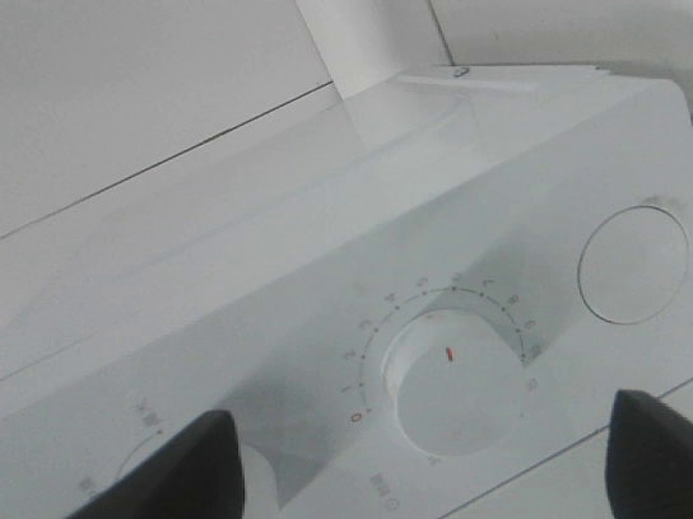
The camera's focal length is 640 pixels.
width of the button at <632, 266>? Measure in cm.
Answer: 3.5cm
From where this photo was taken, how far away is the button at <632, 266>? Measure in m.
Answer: 0.183m
